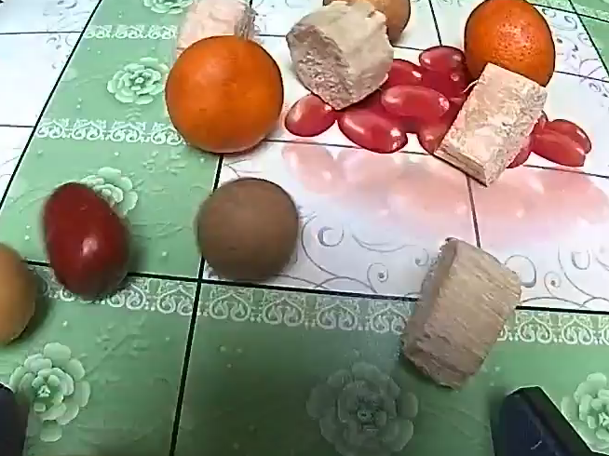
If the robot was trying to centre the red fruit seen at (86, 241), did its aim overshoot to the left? No.
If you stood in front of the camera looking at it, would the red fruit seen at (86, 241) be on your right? Yes.
